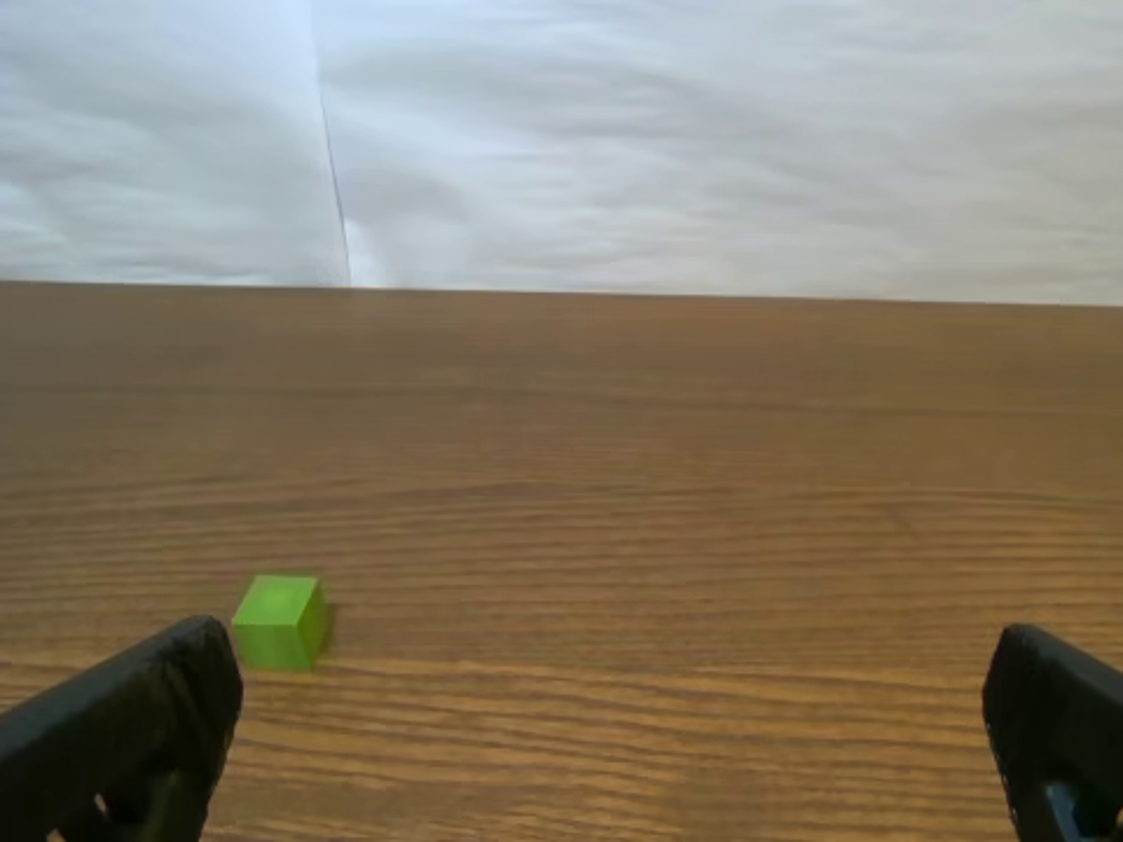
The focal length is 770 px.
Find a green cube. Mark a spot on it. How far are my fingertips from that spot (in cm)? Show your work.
Where the fingertips would meet: at (609, 664), depth ≈ 9.9 cm
Green cube: at (281, 620), depth ≈ 30.3 cm
Ahead = object depth - fingertip depth = 30.3 - 9.9 = 20.4 cm
Right of the fingertips ≈ -12.9 cm
Down from the fingertips ≈ 4.6 cm
Straight-line distance = √(ahead² + right² + down²) = √(20.4² + (-12.9)² + 4.6²) = 24.6 cm
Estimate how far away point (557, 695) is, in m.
0.304
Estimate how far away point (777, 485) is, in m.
0.425
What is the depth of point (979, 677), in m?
0.314
